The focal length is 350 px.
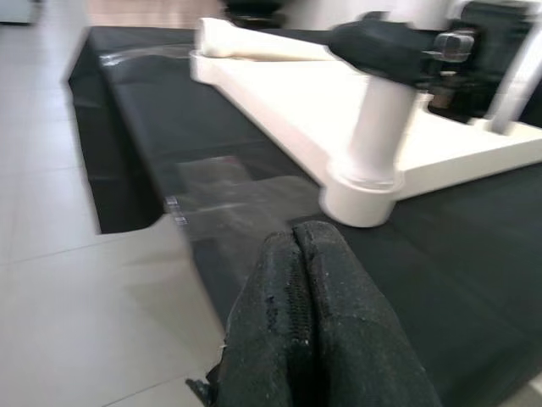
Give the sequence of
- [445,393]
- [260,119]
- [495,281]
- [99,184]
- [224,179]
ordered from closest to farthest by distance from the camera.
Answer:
[445,393], [495,281], [224,179], [260,119], [99,184]

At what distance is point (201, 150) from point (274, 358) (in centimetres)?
28.8

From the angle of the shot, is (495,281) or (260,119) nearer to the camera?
(495,281)

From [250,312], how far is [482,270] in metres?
0.235

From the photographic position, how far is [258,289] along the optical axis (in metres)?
0.069

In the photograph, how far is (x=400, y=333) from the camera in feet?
0.208

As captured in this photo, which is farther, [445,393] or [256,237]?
[256,237]

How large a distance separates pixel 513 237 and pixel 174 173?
28.4cm

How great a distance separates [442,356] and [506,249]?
0.427 ft

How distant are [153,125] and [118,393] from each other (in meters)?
0.678

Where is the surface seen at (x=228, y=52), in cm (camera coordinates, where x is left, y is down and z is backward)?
(6.6, -20.8, -46.5)

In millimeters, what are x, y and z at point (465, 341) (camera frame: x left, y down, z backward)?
(-106, 76, -195)

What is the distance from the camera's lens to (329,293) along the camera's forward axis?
6.7cm

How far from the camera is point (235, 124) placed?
0.382 m

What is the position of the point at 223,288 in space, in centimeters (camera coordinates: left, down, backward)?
(3.1, 4.9, -20.3)

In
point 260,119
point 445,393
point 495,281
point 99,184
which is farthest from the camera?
point 99,184

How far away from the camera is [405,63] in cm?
19.1

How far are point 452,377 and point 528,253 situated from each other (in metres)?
0.148

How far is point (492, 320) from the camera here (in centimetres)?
21.1

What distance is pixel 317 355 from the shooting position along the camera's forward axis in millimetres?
61

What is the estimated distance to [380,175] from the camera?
0.808ft

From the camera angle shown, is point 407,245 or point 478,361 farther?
point 407,245

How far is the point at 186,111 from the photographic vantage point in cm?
39.3
